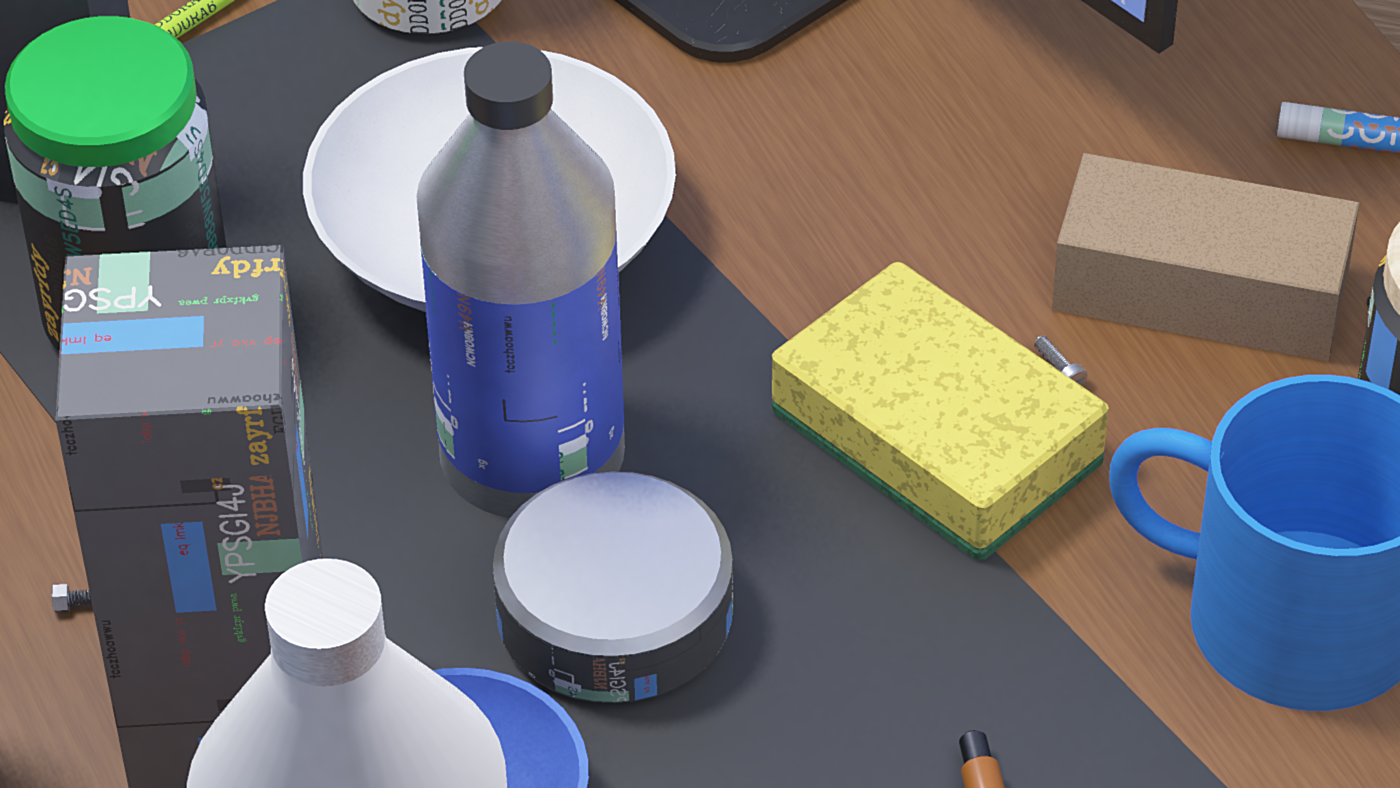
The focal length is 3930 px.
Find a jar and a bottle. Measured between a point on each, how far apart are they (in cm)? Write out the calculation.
Jar: at (108, 149), depth ~ 140.8 cm
Bottle: at (520, 290), depth ~ 135.8 cm
Difference in the image plane ~ 15.9 cm
Depth difference = 140.8 - 135.8 = 5.0 cm
Straight-line distance = sqrt(difference in the image plane**2 + depth difference**2) = sqrt(15.9**2 + 5.0**2) = 16.7 cm
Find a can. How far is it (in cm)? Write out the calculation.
Position in the image: (613, 587)
Edges: (494, 587), (732, 587)
Size in pixels = 732 - 494 = 238 px
Physical size ~ 8.4 cm
Depth = focal length * physical size / size in pixels = 3930 * 8.4 / 238 = 138.7 cm
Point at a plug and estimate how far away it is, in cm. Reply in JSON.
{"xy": [979, 762], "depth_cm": 135.5}
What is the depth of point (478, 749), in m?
1.07
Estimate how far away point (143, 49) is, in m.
1.44
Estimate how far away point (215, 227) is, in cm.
147.2
